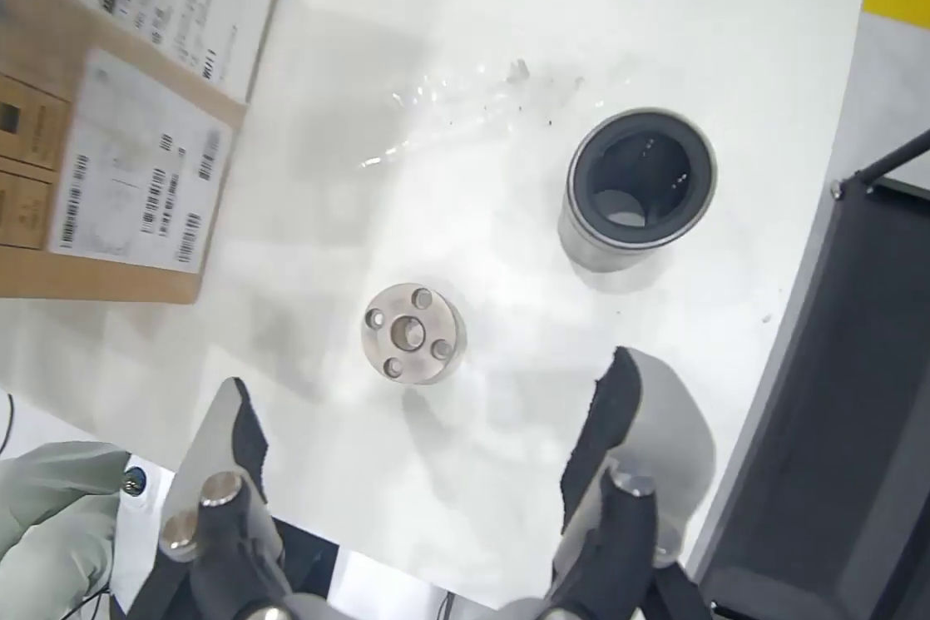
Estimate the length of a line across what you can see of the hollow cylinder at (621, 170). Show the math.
Real size: about 5.1 cm
Opposite edges: (596, 127), (665, 245)
Size in the image = sqrt((665 - 596)^2 + (245 - 127)^2) = 137 px
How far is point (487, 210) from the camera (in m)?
0.224
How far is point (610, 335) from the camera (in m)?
0.213
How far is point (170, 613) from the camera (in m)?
0.068
